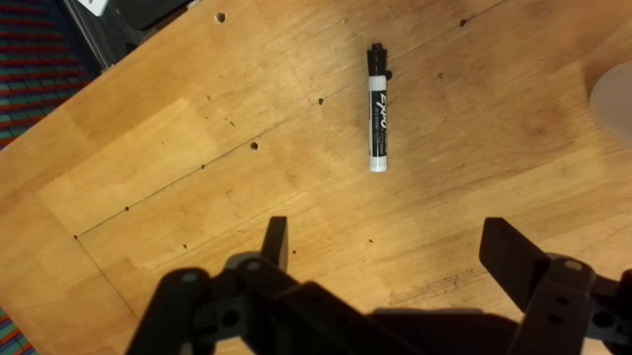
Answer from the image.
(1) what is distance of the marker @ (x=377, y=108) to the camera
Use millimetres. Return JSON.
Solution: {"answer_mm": 344}
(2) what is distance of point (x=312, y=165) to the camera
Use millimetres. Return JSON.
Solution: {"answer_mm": 394}
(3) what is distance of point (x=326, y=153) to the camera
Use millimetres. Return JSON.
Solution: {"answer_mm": 386}
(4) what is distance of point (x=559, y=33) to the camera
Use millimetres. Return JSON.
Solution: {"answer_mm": 311}
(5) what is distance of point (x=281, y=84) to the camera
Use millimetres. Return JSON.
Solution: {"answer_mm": 372}
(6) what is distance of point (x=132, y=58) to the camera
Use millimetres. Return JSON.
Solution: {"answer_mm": 394}
